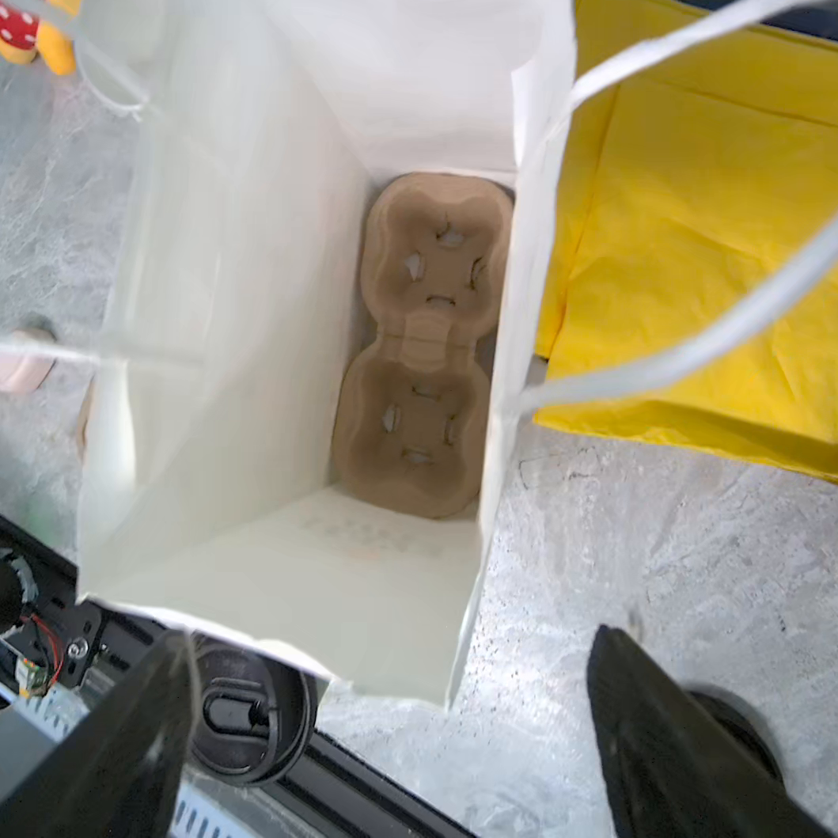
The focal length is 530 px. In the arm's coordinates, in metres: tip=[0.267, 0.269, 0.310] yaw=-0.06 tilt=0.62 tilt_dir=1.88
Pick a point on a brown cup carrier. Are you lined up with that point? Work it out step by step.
Brown cup carrier: pixel (421, 348)
Where the gripper would land if lowered vertically: (487, 477)
Gap right in the image ≈ -0.041 m
Gap up in the image ≈ 0.085 m
Image right, in the arm's axes = (cos(yaw), sin(yaw)) = (cos(-0.06), sin(-0.06)) = (0.998, -0.060)
Image up, in the arm's axes = (-sin(yaw), cos(yaw)) = (0.060, 0.998)
Move = gap right · image right + gap up · image up = -0.041 · (0.998, -0.060) + 0.085 · (0.060, 0.998) = (-0.036, 0.087) m
New position = tip + move = (0.267, 0.269) + (-0.036, 0.087) = (0.231, 0.356) m
Length of the move = √((-0.036)² + 0.087²) = 0.094 m
Lined up (within 0.02 m)? 0.094 ≥ 0.02, so no
